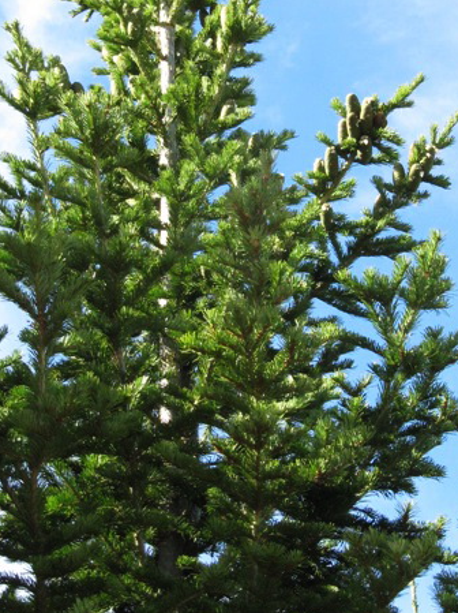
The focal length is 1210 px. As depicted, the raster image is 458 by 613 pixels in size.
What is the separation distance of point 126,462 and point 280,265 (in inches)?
63.9

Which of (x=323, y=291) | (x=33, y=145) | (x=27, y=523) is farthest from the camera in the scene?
(x=323, y=291)

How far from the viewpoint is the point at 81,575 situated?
6.73 m

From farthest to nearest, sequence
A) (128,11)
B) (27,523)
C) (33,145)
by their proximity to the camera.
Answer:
(128,11) → (33,145) → (27,523)

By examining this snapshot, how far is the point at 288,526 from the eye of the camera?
6896mm

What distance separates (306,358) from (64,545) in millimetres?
1778

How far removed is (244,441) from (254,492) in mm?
332

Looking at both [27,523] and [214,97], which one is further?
[214,97]

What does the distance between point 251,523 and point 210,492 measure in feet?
1.10

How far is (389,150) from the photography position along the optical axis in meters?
10.1

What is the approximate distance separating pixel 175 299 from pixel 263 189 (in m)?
1.94

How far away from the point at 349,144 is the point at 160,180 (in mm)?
2059

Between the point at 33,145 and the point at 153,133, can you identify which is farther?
the point at 153,133

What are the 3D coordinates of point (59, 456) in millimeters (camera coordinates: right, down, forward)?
(-864, 765, 6164)

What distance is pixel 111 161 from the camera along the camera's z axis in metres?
8.07

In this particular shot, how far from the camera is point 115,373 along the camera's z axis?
275 inches

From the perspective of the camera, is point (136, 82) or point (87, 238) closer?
point (87, 238)

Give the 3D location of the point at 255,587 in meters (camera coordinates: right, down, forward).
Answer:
(0.14, 1.50, 6.38)

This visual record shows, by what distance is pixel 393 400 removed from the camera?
7.71m

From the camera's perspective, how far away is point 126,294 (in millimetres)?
7101

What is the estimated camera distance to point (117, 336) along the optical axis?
7043 mm

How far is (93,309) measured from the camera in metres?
7.16

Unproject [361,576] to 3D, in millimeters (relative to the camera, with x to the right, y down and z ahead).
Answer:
(729, 1481, 6562)
